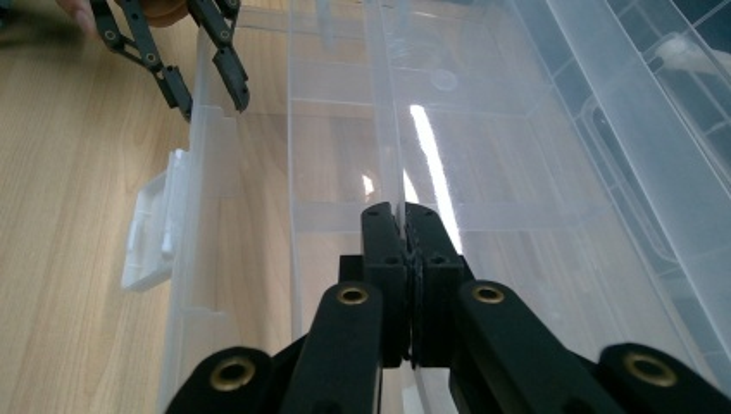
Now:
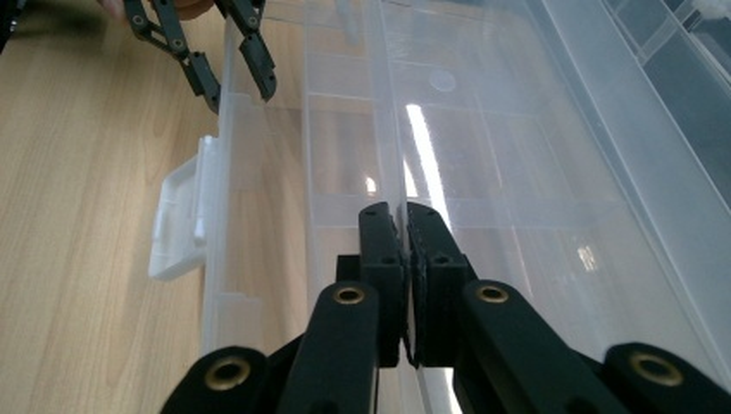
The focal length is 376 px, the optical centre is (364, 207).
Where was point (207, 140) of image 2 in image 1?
[178, 154]
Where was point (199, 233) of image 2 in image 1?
[166, 248]
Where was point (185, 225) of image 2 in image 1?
[157, 237]
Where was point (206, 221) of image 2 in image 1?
[173, 236]
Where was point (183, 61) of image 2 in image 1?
[157, 74]
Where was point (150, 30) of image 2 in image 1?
[124, 43]
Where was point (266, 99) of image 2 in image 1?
[240, 110]
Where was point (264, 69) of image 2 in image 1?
[237, 82]
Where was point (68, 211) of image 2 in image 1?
[47, 222]
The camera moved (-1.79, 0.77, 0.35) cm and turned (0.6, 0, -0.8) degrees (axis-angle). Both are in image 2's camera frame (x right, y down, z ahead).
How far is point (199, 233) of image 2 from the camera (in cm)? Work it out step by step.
In image 1: (166, 248)
Lens distortion: small
With the camera's turn undone = (166, 248) rotated by (-0.6, 0, 0.8) degrees = (165, 249)
Parallax in x = 165 - 199 = -34 px
Pixels from centre = 165 - 364 = -199 px
Depth = (focal length * move right - pixels from centre * move ahead) / parallax = (376 * (-1.79) - (-199) * 0.35) / (-34) = (-673.04 - (-69.65)) / (-34) = -603.39 / (-34) = 17.7 cm
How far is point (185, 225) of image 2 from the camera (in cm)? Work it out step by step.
In image 1: (157, 237)
Lens distortion: small
With the camera's turn undone = (157, 237) rotated by (-0.6, 0, 0.8) degrees = (156, 238)
Parallax in x = 156 - 185 = -29 px
Pixels from centre = 156 - 364 = -208 px
Depth = (focal length * move right - pixels from centre * move ahead) / parallax = (376 * (-1.79) - (-208) * 0.35) / (-29) = (-673.04 - (-72.8)) / (-29) = -600.24 / (-29) = 20.7 cm
